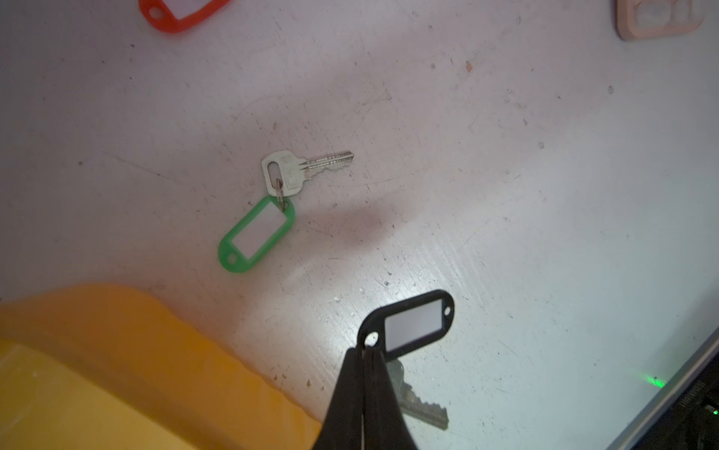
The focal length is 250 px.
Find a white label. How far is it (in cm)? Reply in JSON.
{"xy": [270, 219], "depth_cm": 14.0}
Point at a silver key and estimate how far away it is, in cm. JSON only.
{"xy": [298, 169], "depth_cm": 14.4}
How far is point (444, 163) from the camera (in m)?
0.166
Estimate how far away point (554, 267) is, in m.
0.194
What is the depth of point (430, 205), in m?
0.166
